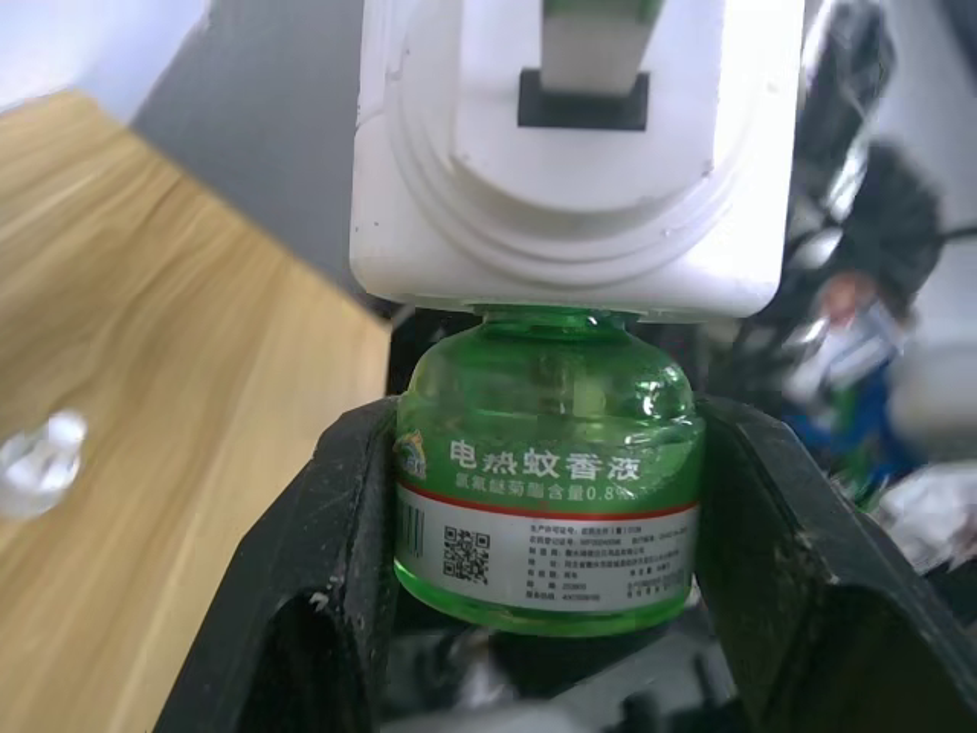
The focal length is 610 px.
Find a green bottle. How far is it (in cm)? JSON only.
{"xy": [551, 428], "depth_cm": 7.1}
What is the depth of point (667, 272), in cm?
6.8
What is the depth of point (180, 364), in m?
0.339
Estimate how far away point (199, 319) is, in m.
0.376
